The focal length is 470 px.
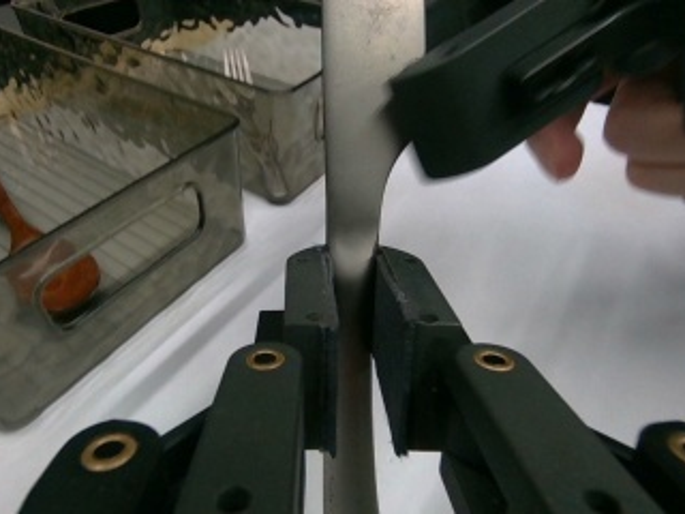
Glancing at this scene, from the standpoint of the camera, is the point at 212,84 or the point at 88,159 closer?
the point at 212,84

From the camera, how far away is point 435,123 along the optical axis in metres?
0.09

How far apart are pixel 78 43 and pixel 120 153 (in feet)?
0.28

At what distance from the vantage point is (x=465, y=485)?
0.07 metres

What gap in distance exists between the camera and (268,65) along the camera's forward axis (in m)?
0.42

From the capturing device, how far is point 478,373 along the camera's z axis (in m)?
0.07

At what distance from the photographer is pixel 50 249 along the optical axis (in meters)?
0.15

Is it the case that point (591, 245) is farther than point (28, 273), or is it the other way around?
point (591, 245)

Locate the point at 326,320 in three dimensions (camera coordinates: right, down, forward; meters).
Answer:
(-0.003, 0.010, 0.077)

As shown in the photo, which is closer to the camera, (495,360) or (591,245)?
(495,360)

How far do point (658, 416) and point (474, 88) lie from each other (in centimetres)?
20.2

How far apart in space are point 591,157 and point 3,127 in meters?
0.45

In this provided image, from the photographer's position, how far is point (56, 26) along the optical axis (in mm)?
311

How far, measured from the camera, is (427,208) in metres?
0.31

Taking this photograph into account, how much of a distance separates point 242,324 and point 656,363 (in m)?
0.20

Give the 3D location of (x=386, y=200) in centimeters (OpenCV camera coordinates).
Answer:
(2.8, -3.8, 31.2)

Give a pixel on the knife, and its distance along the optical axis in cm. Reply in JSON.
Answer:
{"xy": [360, 161], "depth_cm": 9.6}

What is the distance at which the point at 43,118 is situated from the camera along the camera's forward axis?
32.7 cm
